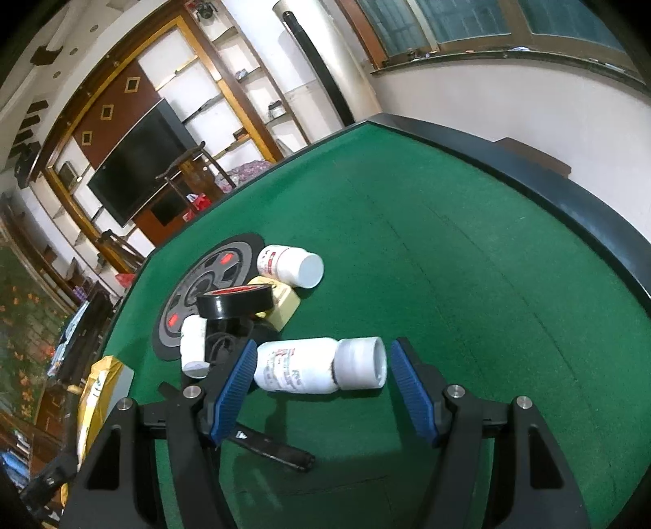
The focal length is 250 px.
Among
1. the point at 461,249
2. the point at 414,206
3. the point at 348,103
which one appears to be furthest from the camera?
the point at 348,103

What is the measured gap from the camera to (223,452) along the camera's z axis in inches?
5.49

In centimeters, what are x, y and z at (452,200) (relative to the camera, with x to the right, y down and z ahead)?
(12.4, -7.1, 21.2)

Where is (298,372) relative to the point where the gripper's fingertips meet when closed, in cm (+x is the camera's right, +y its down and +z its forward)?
(-1.5, 1.8, 0.3)

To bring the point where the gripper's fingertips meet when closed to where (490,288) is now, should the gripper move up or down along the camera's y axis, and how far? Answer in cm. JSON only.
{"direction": "up", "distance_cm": 2.7}

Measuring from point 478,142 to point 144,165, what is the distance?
2474mm

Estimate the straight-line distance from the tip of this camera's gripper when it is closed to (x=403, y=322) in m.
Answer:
0.06

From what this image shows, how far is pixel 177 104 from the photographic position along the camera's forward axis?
5.086 feet

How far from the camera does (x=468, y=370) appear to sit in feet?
0.37

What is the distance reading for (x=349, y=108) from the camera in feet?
5.03

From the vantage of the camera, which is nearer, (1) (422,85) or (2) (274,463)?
(2) (274,463)

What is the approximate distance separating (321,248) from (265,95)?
212.0cm

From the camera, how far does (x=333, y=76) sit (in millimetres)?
1359

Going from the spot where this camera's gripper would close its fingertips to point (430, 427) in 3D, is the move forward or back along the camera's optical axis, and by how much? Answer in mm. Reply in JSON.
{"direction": "back", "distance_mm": 69}

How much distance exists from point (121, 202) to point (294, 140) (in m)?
1.83

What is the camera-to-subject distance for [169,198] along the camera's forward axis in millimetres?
2039

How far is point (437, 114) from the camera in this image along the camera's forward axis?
115.8 centimetres

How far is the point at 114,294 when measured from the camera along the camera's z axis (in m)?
2.35

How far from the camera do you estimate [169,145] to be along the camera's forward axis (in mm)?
1651

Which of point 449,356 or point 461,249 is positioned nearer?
point 449,356

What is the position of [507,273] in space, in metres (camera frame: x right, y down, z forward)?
(0.124, -0.001, 0.137)

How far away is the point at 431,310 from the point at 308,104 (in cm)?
225.3

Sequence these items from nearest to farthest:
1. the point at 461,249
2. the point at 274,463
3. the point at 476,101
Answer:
the point at 274,463 → the point at 461,249 → the point at 476,101

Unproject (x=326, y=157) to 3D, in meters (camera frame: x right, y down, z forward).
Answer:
(0.004, -0.243, 0.482)

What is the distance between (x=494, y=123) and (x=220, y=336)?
1.27 meters

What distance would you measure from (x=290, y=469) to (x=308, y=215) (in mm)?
286

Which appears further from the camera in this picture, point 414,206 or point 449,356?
point 414,206
